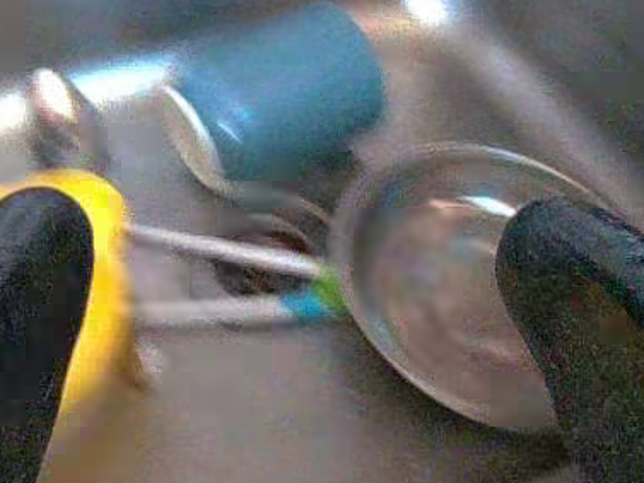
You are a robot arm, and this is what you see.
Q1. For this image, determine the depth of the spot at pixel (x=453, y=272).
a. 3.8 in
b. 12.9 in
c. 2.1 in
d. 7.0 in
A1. b

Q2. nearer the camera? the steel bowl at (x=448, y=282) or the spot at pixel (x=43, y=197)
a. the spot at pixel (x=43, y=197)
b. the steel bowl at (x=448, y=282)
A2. a

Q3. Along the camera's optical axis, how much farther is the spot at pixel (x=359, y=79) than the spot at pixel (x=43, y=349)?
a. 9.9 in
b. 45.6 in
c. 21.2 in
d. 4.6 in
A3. a

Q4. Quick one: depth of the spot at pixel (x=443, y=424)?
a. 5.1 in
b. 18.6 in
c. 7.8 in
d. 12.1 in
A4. d

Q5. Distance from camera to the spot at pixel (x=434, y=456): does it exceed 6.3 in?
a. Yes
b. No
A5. a

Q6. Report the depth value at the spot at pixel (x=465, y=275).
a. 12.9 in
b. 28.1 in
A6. a

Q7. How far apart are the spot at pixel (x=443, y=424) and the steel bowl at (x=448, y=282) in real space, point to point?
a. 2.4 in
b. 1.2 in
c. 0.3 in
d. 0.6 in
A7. a

